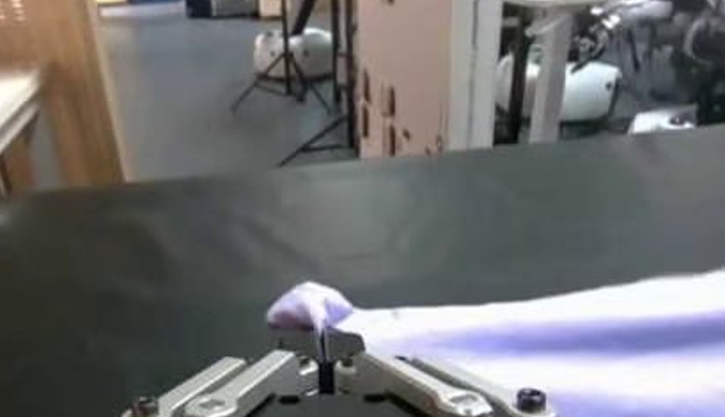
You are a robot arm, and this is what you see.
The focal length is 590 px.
Prompt: So is pixel (x=80, y=286) further from the camera than 50 cm, would you say? Yes or no?
Response: No.

Prompt: Can you estimate how far pixel (x=140, y=112) is from pixel (x=433, y=149)? (in centimetres) No need to be exact. Number only.
Response: 240

Prompt: If you measured from the camera, would pixel (x=647, y=116) or pixel (x=396, y=13) be closer?
Response: pixel (x=396, y=13)

Prompt: If you stretched a string from pixel (x=321, y=86) straight to pixel (x=647, y=116), how long would it be? (in centimetres) No need to be exact. Number only.
Response: 184

Prompt: Depth comparison between pixel (x=433, y=149) and pixel (x=511, y=215): which is farther?
Response: pixel (x=433, y=149)

Prompt: Between pixel (x=396, y=13) and pixel (x=511, y=215), how far is it? (in centimetres) No need to be exact. Number only.
Response: 115

Prompt: Check whether the distance from the camera to pixel (x=140, y=112) exceeds 600 cm. Yes or no?
Response: No.

